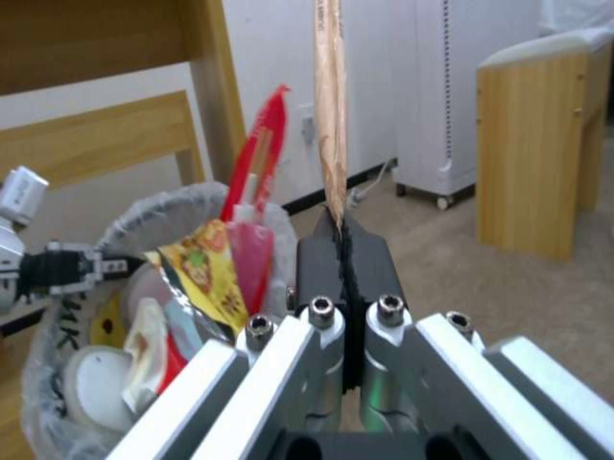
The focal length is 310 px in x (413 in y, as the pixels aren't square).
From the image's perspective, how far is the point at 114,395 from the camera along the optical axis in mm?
267

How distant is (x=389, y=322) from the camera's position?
0.089m

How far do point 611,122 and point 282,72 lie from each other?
1780 millimetres

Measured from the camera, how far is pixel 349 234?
0.126 meters

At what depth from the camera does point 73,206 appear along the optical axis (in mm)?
1121

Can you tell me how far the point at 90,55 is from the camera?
0.839m

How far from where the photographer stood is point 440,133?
45.57 inches

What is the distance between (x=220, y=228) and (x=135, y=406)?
13.3 cm

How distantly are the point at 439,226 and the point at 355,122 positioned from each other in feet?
2.395

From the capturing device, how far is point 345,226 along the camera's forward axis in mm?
131

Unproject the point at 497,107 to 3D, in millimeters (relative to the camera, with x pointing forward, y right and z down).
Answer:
(843, 526, -250)

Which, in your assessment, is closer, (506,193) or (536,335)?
(536,335)

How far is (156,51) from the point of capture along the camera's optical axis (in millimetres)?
911

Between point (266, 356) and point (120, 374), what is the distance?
26.7 centimetres

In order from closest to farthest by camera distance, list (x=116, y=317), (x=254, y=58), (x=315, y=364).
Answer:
(x=315, y=364) → (x=116, y=317) → (x=254, y=58)

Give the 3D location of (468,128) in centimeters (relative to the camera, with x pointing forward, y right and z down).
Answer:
(118.3, 62.2, -29.1)

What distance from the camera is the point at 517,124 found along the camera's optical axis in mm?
818

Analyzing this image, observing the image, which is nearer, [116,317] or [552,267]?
[116,317]

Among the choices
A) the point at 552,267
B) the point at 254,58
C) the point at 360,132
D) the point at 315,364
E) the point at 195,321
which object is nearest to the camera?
the point at 315,364

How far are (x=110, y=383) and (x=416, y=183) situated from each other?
1265 mm

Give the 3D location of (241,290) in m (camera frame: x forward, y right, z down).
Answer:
(0.287, -0.060, 0.043)

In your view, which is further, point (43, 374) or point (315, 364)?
point (43, 374)

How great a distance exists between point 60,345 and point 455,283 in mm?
838
